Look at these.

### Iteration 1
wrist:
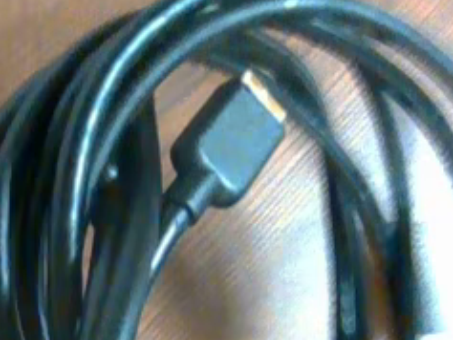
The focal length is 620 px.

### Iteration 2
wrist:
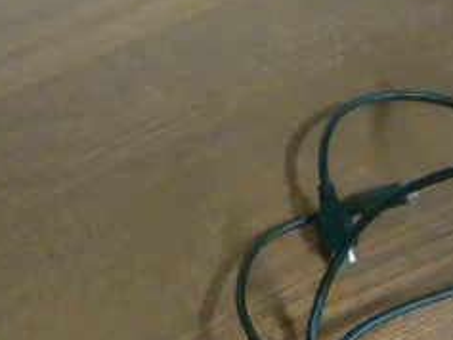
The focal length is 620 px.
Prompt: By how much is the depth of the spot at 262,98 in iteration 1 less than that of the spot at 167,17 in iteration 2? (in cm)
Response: 40.7 centimeters.


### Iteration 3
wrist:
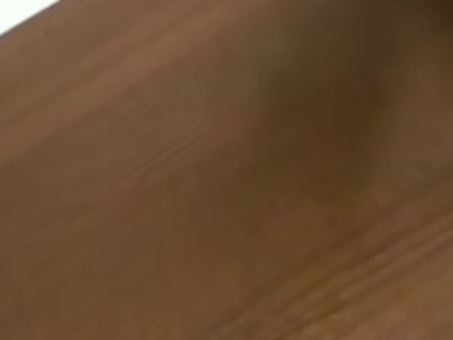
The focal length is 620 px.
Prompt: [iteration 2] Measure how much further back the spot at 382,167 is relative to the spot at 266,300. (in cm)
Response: About 6.0 centimeters.

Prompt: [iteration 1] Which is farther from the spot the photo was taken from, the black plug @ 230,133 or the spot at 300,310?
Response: The spot at 300,310.

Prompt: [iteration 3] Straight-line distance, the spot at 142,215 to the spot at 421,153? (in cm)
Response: About 22.4 centimeters.

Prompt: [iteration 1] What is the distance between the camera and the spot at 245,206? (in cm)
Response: About 20.9 centimeters.

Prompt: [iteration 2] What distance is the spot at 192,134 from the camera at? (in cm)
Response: About 45.8 centimeters.

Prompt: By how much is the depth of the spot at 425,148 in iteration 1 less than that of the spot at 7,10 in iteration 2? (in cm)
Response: 28.4 centimeters.

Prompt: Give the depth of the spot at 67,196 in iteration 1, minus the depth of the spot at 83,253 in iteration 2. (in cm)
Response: -30.4 centimeters.

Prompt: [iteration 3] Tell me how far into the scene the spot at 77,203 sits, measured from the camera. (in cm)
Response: About 51.7 centimeters.

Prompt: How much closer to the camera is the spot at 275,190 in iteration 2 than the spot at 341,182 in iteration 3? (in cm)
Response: 7.9 centimeters.

